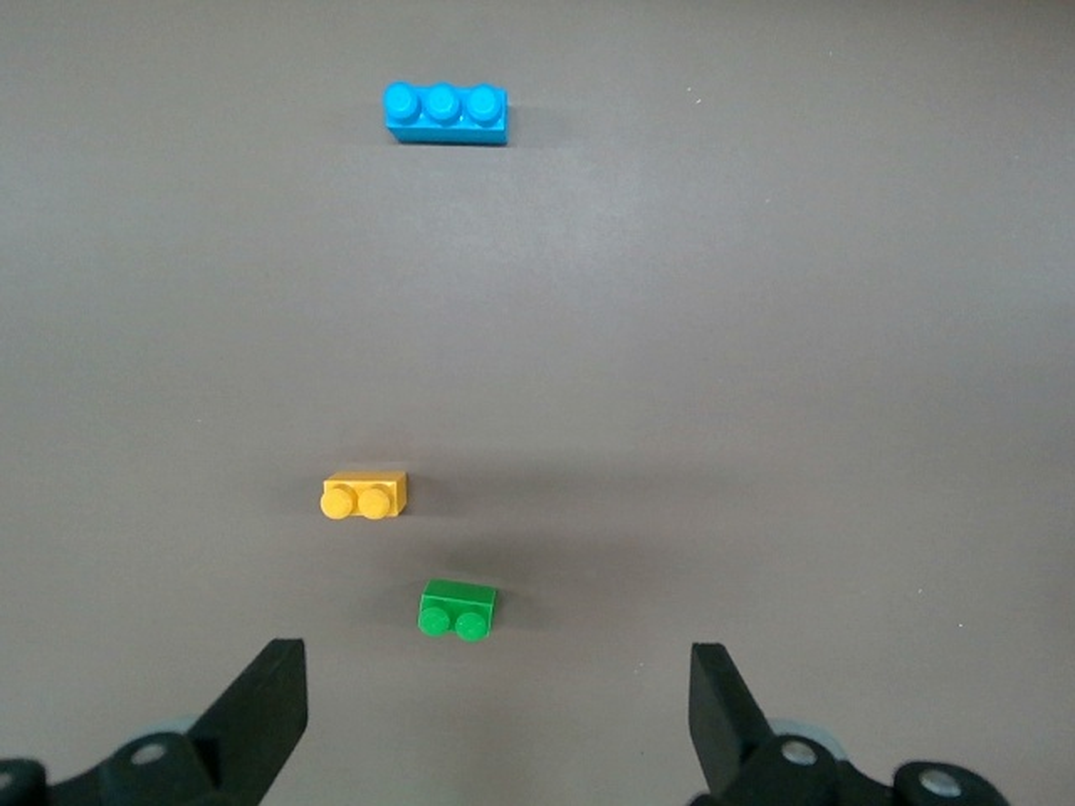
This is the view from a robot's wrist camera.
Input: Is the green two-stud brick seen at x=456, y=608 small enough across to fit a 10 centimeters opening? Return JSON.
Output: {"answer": true}
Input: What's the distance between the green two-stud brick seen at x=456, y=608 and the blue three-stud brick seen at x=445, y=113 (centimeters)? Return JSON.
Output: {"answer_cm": 39.9}
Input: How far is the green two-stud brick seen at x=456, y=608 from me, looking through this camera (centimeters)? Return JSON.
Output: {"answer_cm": 55.4}
